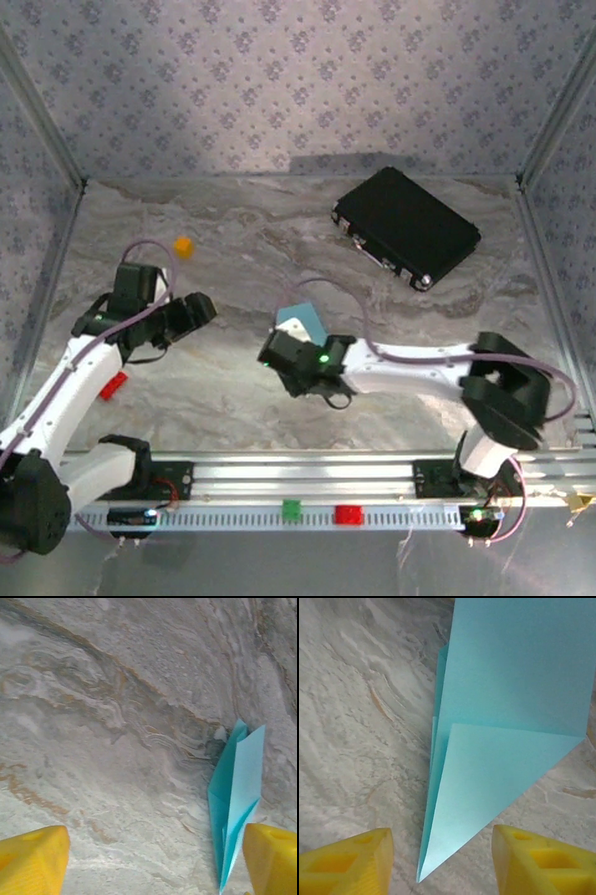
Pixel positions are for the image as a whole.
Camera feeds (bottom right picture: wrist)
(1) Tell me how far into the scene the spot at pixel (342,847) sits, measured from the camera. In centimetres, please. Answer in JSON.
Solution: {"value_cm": 7.4}
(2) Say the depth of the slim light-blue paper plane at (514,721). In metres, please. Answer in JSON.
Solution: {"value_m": 0.139}
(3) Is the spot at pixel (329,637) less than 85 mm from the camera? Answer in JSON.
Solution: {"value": false}
